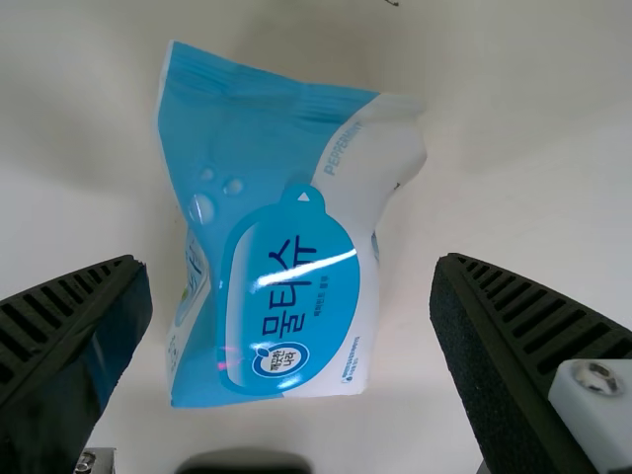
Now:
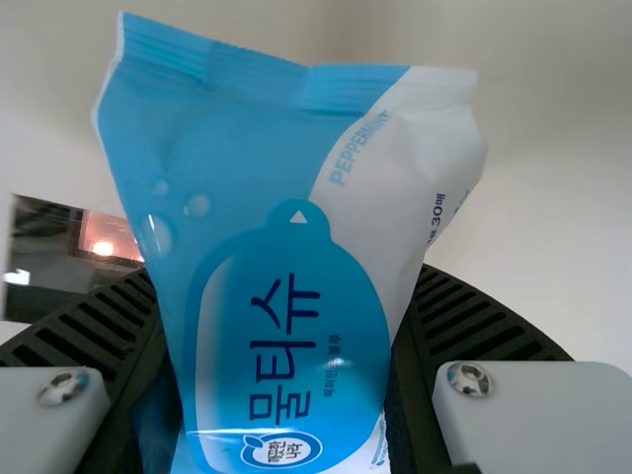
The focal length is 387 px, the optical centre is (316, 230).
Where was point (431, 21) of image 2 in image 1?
out of view
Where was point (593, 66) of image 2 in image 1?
out of view
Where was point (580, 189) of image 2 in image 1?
out of view
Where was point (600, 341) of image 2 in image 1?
out of view
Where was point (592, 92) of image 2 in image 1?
out of view
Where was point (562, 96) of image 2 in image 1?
out of view
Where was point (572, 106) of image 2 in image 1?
out of view
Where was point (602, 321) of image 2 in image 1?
out of view
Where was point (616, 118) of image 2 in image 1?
out of view
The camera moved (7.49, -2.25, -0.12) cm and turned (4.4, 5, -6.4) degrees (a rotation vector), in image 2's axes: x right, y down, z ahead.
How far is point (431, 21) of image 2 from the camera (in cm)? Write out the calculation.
In image 1: out of view, so can't triangulate
Estimated depth ≈ 15.7 cm
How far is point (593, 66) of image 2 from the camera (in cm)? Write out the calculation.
In image 1: out of view, so can't triangulate
Estimated depth ≈ 17.8 cm
